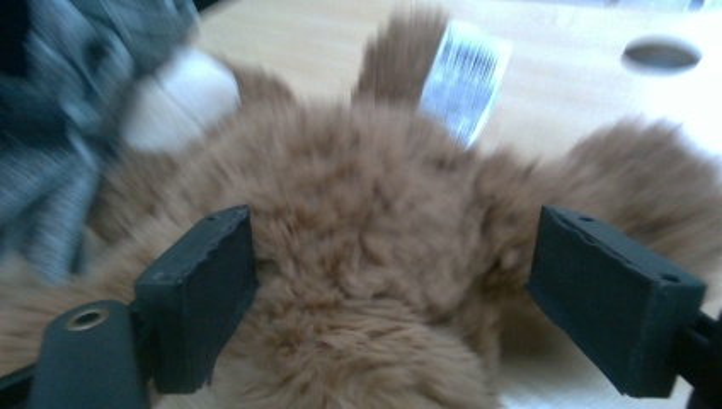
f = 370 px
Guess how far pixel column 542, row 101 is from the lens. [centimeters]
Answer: roughly 27.7 centimeters
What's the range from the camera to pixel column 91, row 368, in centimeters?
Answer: roughly 5.1 centimeters
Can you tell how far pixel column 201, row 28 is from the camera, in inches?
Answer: roughly 20.1 inches
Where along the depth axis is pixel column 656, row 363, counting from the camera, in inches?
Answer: roughly 2.5 inches
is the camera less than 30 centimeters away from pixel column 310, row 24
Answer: nope
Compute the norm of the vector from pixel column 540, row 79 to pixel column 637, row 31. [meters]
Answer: roughly 0.107 meters
